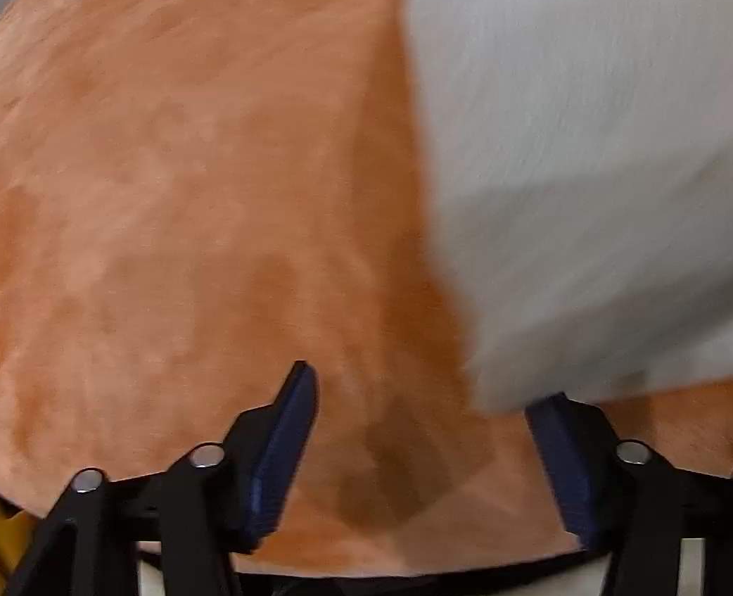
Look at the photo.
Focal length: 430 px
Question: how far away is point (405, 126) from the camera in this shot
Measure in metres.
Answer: 0.192 metres

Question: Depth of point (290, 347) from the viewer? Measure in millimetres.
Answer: 162 millimetres

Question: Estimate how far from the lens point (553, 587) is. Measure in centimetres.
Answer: 14.3 centimetres

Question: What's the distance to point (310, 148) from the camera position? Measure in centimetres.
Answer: 19.2 centimetres

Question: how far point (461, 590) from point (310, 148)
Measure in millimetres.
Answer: 208 millimetres

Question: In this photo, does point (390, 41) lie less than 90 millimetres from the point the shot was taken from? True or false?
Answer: False

